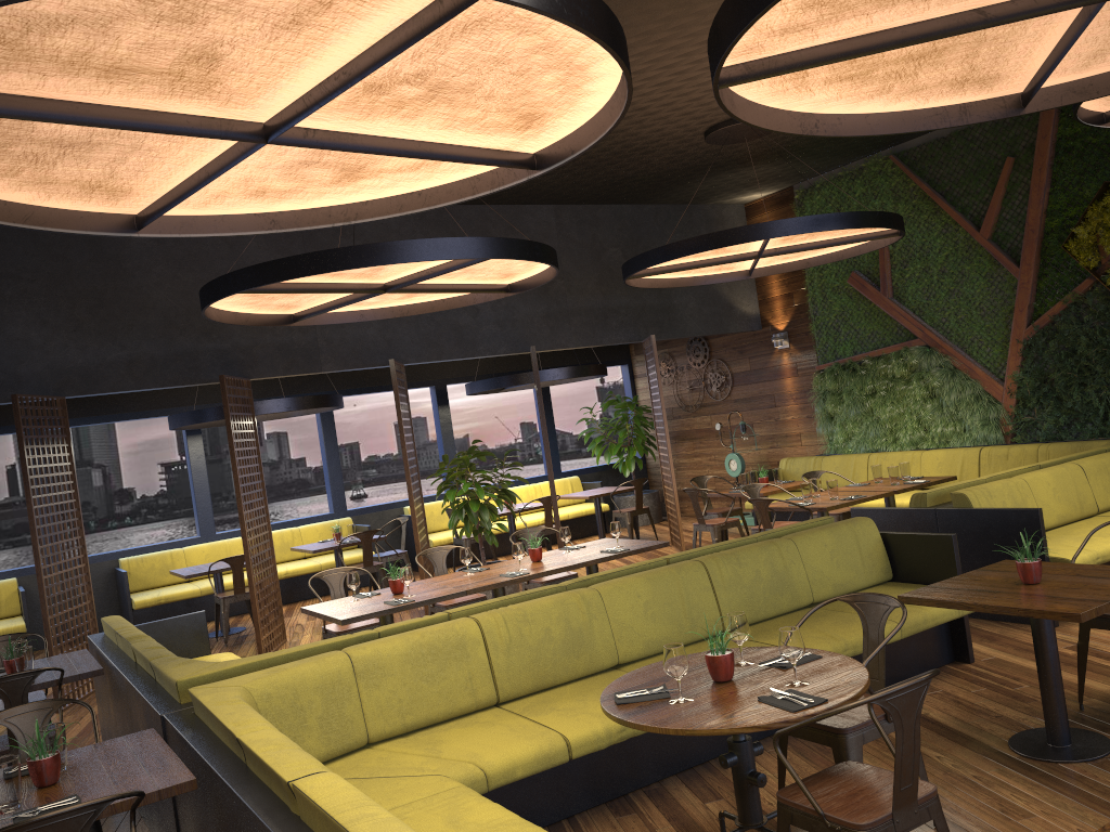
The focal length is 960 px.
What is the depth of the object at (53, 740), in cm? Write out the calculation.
Endpoints: (60, 725), (62, 770)
Actual size ≈ 17.8 cm
Apparent size = √((62 - 60)² + (770 - 725)²) = 45 px
Distance from the camera = focal length × actual size / apparent size = 960 × 17.8 / 45 = 379.7 cm
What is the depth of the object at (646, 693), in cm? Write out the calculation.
Endpoints: (614, 698), (669, 691)
Actual size ≈ 21.1 cm
Apparent size = √((669 - 614)² + (698 - 691)²) = 55 px
Distance from the camera = focal length × actual size / apparent size = 960 × 21.1 / 55 = 368.3 cm
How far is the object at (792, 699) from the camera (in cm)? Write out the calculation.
Endpoints: (757, 697), (827, 700)
Actual size ≈ 24.3 cm
Apparent size = √((827 - 757)² + (700 - 697)²) = 70 px
Distance from the camera = focal length × actual size / apparent size = 960 × 24.3 / 70 = 333.3 cm
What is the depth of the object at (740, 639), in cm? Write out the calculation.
Endpoints: (736, 613), (745, 665)
Actual size ≈ 21.5 cm
Apparent size = √((745 - 736)² + (665 - 613)²) = 53 px
Distance from the camera = focal length × actual size / apparent size = 960 × 21.5 / 53 = 389.4 cm
